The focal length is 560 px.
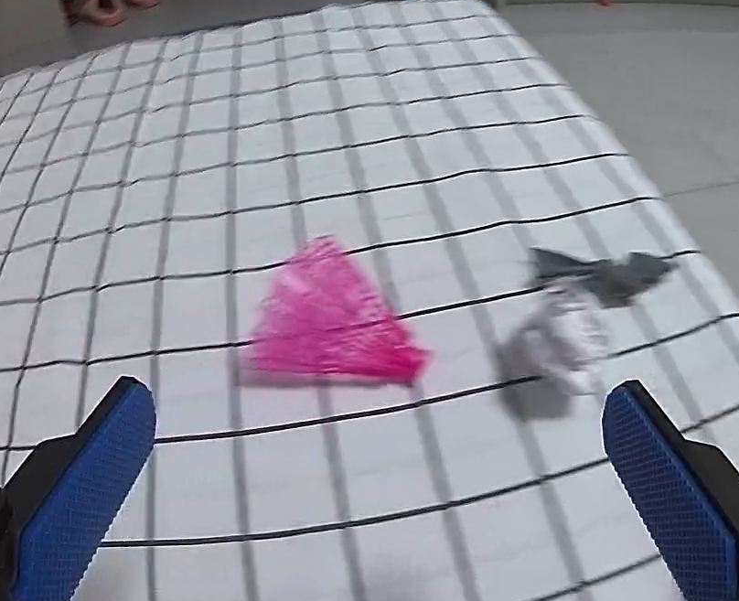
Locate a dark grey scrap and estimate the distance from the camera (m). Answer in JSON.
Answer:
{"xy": [605, 272], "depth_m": 0.254}

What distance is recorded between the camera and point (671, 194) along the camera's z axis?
3.136ft

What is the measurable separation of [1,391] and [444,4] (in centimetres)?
51.0

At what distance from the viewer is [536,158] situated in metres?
0.34

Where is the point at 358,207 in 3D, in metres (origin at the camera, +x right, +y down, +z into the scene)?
(-0.006, -0.053, 0.316)

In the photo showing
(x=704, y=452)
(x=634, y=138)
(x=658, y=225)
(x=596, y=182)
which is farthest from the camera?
(x=634, y=138)

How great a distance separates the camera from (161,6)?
1.74 m

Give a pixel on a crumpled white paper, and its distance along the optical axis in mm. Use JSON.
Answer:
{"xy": [562, 336], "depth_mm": 215}

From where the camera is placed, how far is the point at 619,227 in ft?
0.96

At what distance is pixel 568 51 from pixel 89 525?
1544 millimetres

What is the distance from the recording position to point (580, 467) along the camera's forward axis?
209 millimetres

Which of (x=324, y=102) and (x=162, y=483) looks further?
(x=324, y=102)

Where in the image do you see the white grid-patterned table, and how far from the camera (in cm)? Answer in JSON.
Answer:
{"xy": [59, 180], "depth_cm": 35.0}

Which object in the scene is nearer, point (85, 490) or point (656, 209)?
point (85, 490)

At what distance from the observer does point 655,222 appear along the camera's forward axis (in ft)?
0.96

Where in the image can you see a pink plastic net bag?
(332, 324)

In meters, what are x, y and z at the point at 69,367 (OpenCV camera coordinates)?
(-0.149, 0.037, 0.252)

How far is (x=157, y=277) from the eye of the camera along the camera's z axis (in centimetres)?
28.8

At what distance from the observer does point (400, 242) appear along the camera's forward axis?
29.6 cm

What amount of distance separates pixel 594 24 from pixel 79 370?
5.543ft

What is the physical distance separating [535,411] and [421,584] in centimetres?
8.7
